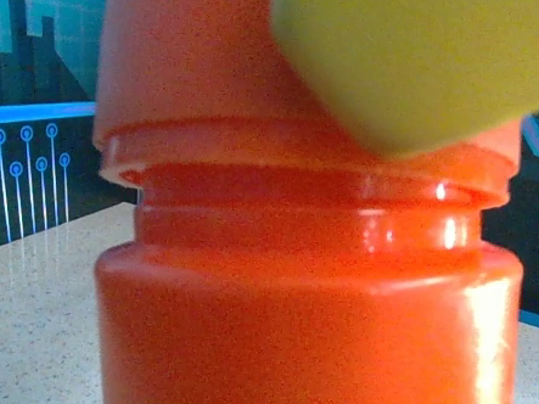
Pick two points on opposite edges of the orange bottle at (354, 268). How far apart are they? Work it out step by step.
Physical size: about 5.0 cm
Edges: (95, 268), (521, 268)
Size in pixels = 521 - 95 = 426 px
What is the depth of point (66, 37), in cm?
55.7
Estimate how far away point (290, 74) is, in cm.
4.2
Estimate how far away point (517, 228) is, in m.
0.630
